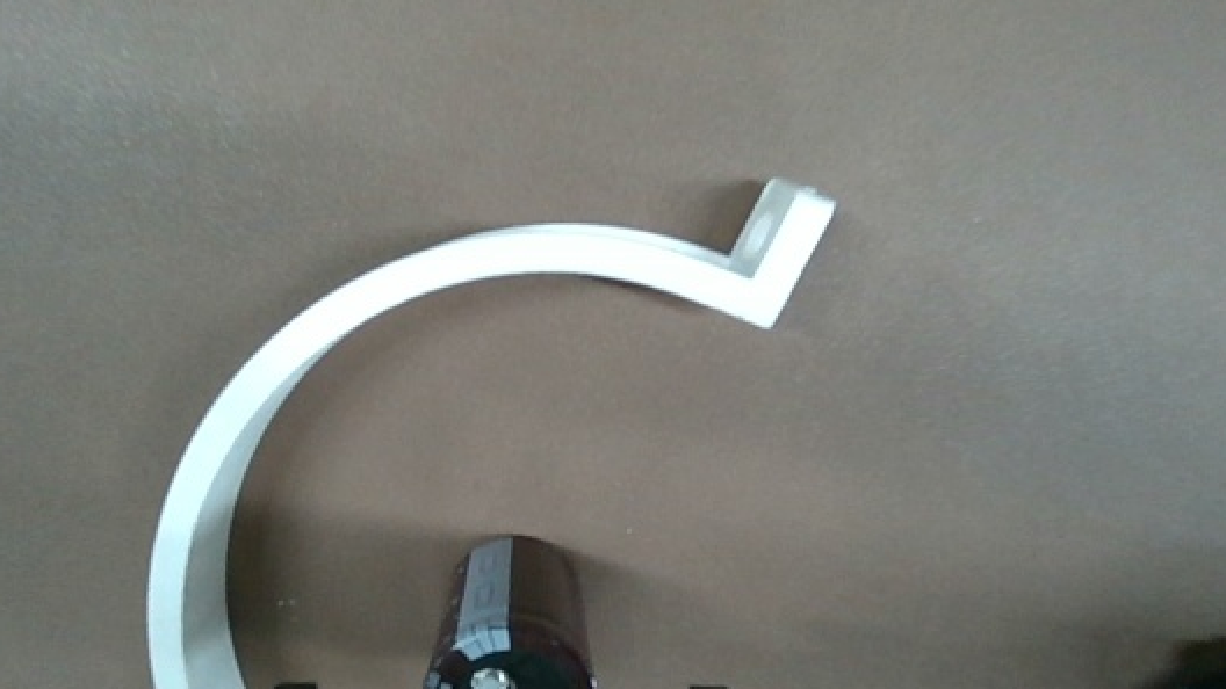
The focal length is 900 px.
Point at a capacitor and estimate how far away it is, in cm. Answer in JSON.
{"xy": [507, 653], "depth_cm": 14.9}
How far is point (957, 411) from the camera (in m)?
0.188
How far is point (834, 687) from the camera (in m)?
0.201
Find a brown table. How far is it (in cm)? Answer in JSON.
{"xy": [1015, 84], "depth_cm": 17.5}
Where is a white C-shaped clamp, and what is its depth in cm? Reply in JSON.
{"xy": [272, 409], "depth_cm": 17.2}
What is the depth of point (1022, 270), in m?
0.182
